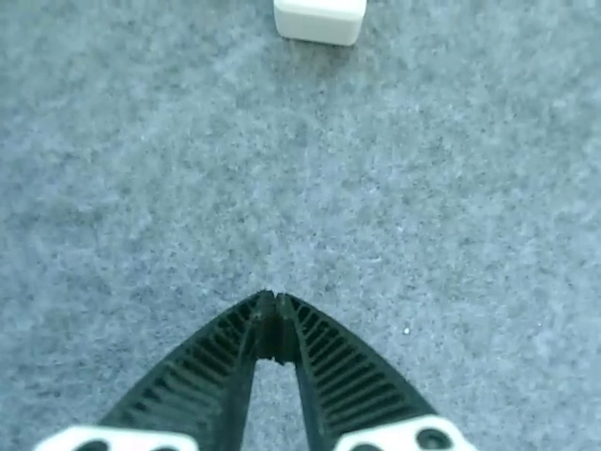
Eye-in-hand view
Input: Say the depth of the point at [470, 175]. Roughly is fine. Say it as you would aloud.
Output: Twenty centimetres
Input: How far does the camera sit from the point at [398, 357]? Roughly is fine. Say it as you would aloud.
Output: Nineteen centimetres
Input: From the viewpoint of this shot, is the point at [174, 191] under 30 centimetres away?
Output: Yes
